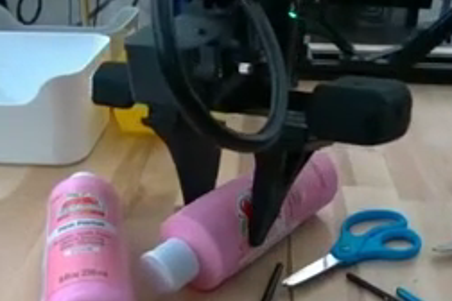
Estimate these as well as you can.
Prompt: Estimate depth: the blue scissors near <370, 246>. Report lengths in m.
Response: 0.393

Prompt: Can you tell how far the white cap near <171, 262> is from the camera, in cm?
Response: 32.9

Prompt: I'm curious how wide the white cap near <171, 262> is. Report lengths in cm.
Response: 3.0

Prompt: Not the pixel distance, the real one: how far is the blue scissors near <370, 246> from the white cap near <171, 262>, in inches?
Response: 5.7

